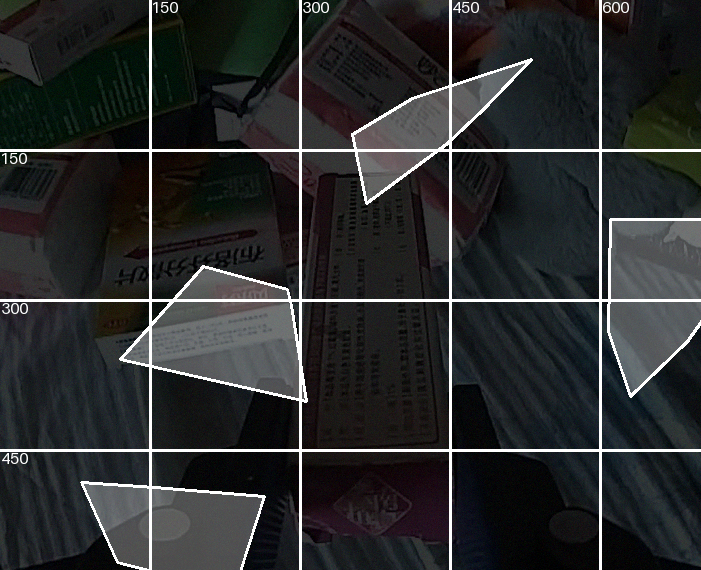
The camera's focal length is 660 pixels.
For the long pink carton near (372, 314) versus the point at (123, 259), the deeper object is the point at (123, 259).
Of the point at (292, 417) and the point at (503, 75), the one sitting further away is the point at (503, 75).
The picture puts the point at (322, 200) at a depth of 16.9 centimeters.
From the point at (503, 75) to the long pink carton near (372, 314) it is 19.4 centimeters.
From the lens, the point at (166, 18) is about 30.5 centimeters away.
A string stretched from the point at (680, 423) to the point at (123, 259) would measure 27.8 centimeters.
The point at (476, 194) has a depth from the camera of 30.7 centimeters.
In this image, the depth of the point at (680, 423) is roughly 28.8 centimeters.
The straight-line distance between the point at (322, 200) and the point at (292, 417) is 7.1 centimeters.
